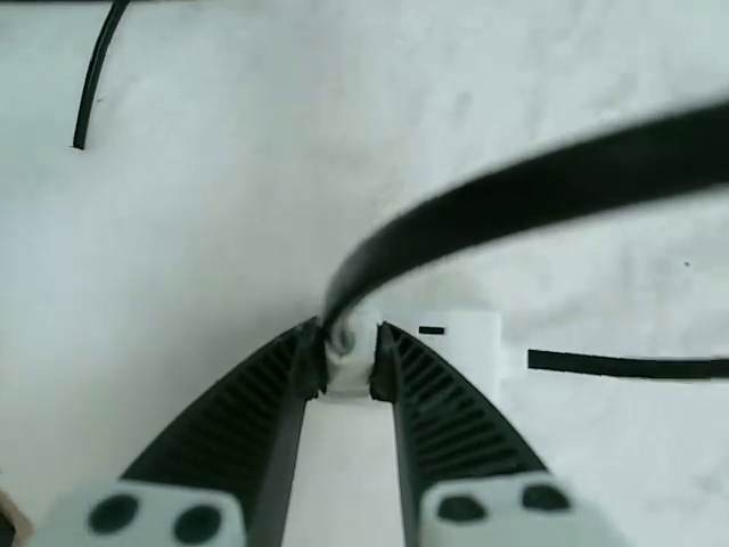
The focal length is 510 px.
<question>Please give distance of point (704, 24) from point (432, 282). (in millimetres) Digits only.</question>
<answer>116</answer>
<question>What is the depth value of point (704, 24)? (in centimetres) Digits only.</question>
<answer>15.7</answer>
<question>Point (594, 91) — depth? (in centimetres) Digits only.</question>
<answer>15.6</answer>
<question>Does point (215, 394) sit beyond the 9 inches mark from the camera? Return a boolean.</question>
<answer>false</answer>
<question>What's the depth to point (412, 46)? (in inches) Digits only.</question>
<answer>6.3</answer>
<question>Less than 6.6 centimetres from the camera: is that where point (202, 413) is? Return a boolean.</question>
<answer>false</answer>
